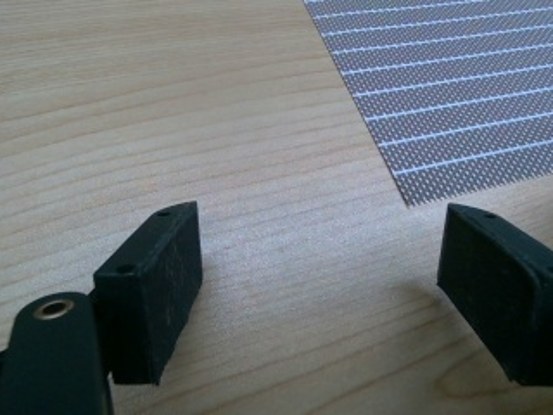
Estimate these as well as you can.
Input: How far does the camera sit from the point at (474, 320), in cm?
Output: approx. 7.9 cm
Input: please estimate depth for the striped placemat at (488, 78)
Use cm.
Output: approx. 15.6 cm
Input: Find the depth of the point at (503, 395). Use cm.
Output: approx. 9.5 cm
Input: As seen in the photo, which lies farther from the camera: the point at (190, 383) or the point at (78, 26)?
Output: the point at (78, 26)
Input: Checking: how far is the striped placemat at (488, 78) from the point at (190, 383), in cm?
Output: approx. 16.1 cm
Input: Judging from the image, how far is the point at (35, 109) from the point at (83, 182), in cm?
Output: approx. 3.9 cm
Input: Distance of the point at (35, 109) from the lens, in cm?
Output: approx. 13.4 cm
